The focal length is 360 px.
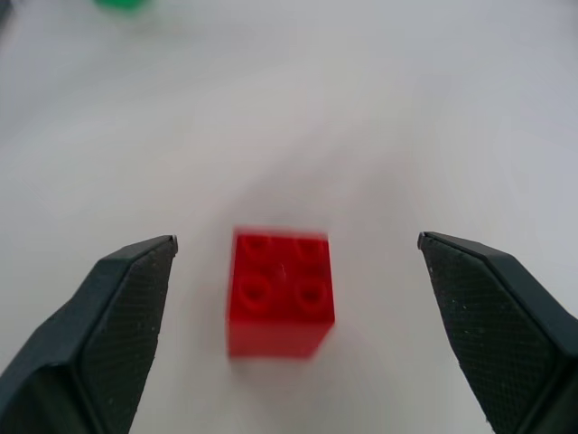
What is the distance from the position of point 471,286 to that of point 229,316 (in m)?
0.066

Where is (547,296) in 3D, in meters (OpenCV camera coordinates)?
(0.049, 0.015, 0.065)

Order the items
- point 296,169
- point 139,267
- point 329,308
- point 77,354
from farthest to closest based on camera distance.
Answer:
point 296,169 > point 329,308 > point 139,267 > point 77,354

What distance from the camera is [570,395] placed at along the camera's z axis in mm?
56

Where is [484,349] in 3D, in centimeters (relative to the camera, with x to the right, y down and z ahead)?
(4.1, 2.7, 7.2)

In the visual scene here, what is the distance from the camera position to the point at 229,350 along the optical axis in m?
0.129

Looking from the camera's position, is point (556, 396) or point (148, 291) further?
point (148, 291)

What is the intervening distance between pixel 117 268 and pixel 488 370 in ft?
0.255

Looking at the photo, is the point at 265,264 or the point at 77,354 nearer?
the point at 77,354

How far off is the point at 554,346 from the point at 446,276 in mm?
34

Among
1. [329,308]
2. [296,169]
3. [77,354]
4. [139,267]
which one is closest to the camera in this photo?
[77,354]

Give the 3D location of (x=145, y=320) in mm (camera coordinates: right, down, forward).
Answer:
(-30, 23, 78)

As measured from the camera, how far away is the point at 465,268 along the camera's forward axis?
0.080 m

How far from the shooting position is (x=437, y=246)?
9.4 cm

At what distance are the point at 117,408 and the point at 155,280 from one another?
2.9 cm

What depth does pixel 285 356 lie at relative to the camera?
133mm

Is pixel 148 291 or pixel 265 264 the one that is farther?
pixel 265 264

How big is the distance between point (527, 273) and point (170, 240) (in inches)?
3.41

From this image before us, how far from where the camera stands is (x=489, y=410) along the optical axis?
71 mm

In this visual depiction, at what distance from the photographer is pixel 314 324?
0.106 meters

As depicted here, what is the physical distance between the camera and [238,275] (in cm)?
11.4

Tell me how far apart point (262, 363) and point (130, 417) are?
0.070 meters

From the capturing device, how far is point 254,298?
110 mm
